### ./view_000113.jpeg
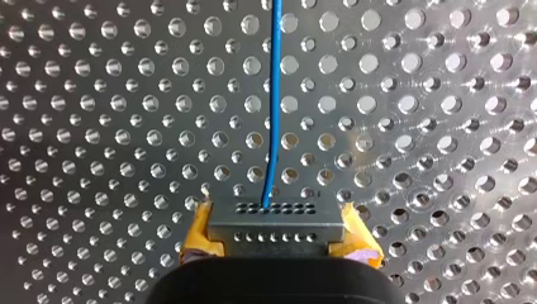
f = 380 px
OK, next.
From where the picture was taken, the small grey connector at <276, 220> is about 0.12 m away.
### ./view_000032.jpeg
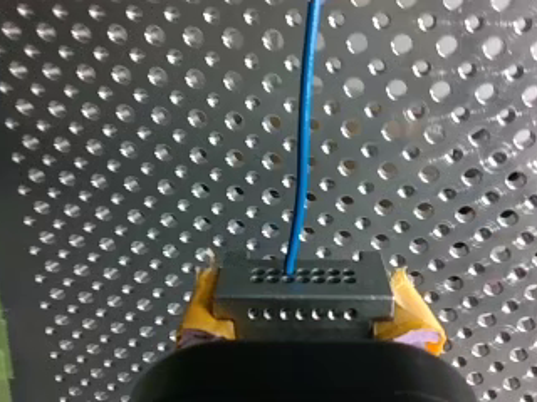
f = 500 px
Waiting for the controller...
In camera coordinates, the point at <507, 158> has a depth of 0.24 m.
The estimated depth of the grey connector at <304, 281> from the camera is 0.12 m.
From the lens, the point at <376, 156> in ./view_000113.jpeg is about 0.20 m away.
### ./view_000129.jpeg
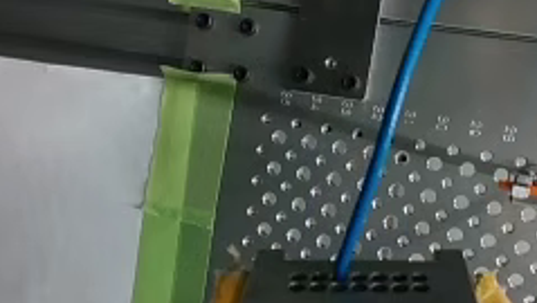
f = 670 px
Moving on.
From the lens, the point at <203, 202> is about 0.45 m away.
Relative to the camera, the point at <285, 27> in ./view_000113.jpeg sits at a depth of 0.19 m.
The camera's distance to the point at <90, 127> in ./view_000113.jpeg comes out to 0.23 m.
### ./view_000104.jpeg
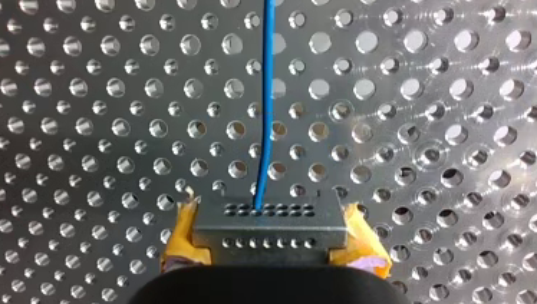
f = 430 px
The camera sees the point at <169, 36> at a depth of 0.20 m.
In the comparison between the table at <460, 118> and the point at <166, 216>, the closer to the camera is the table at <460, 118>.
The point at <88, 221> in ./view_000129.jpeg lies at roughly 0.48 m from the camera.
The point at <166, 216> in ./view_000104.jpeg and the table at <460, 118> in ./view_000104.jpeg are 0.15 m apart.
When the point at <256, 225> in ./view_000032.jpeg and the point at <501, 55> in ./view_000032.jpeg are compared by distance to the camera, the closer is the point at <501, 55> in ./view_000032.jpeg.
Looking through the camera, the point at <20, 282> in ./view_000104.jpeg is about 0.26 m away.
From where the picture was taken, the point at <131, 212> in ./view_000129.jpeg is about 0.47 m away.
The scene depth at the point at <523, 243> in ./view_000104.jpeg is 0.20 m.
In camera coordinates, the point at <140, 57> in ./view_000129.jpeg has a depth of 0.47 m.
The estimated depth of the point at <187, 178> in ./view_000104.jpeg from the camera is 0.22 m.
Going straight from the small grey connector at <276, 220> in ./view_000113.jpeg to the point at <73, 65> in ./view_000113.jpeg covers 0.17 m.
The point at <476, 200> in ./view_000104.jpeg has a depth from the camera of 0.20 m.
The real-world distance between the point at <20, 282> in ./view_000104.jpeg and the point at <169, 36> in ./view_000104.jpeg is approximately 0.18 m.
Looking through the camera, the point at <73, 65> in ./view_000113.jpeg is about 0.22 m away.
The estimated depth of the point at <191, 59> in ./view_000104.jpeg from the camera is 0.20 m.
